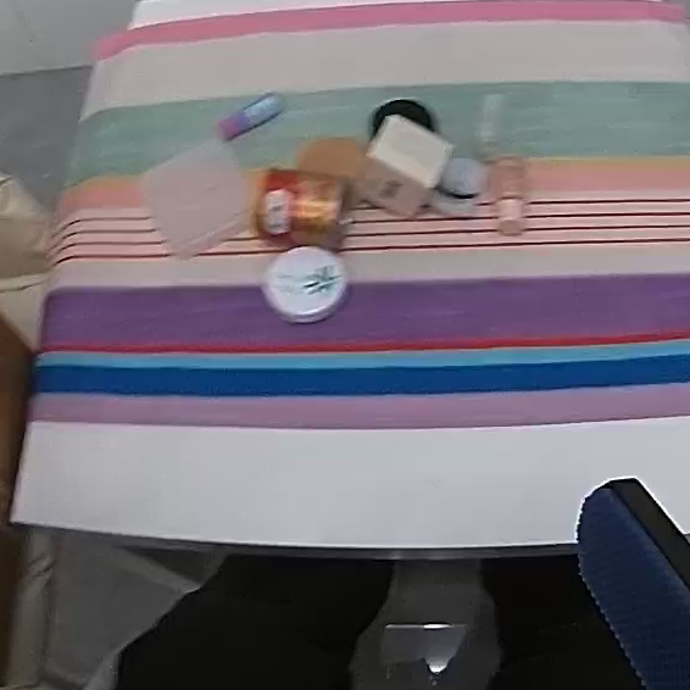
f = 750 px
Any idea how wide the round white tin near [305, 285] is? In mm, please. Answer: roughly 62 millimeters
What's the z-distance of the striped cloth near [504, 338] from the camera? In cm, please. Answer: roughly 49.9 centimeters
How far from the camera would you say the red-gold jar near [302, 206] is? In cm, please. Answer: roughly 52.5 centimeters
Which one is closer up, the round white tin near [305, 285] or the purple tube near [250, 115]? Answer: the round white tin
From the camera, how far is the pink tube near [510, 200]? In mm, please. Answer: roughly 536 millimeters
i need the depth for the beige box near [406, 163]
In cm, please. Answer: roughly 52.3 centimeters
